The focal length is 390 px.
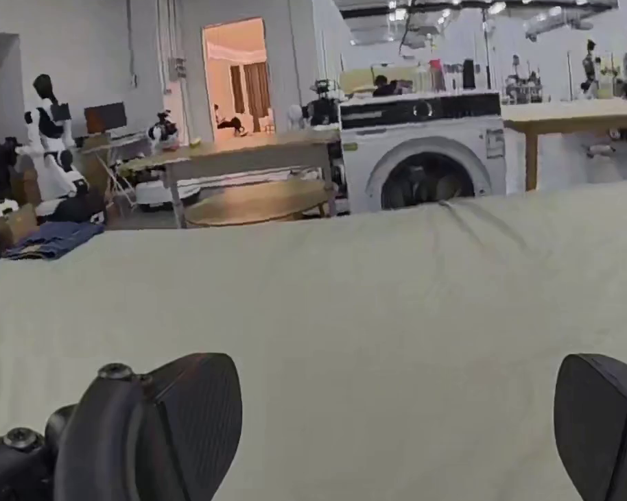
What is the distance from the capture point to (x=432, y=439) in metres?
0.318

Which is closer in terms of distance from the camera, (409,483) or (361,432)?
(409,483)

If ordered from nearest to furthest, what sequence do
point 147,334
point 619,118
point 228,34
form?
1. point 147,334
2. point 619,118
3. point 228,34

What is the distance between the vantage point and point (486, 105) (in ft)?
3.899

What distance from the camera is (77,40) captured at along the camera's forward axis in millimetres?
4564

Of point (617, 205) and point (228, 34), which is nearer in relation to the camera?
point (617, 205)

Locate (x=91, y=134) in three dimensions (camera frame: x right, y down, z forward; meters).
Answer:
(-3.097, -1.407, 4.709)

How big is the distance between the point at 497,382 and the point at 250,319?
1.159ft

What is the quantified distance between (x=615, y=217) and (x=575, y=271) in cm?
28.0

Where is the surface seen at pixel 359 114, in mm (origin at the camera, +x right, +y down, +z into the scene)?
(152, -468, 1278)

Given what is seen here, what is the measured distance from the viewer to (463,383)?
37.3 centimetres

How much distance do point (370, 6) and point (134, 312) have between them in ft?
28.119

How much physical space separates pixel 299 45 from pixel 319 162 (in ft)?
16.457

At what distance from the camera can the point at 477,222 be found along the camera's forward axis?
0.775 metres

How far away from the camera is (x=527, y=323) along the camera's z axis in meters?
0.429

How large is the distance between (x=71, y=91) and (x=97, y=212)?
7.921 feet

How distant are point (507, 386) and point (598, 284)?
25.1 centimetres

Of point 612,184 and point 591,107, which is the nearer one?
point 612,184

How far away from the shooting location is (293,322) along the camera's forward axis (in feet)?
1.814

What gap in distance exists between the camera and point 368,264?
69.1 cm

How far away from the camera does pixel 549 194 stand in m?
0.854

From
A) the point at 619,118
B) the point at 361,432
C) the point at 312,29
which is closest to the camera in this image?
the point at 361,432

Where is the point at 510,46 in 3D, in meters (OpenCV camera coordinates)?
(3.842, -4.047, 6.316)
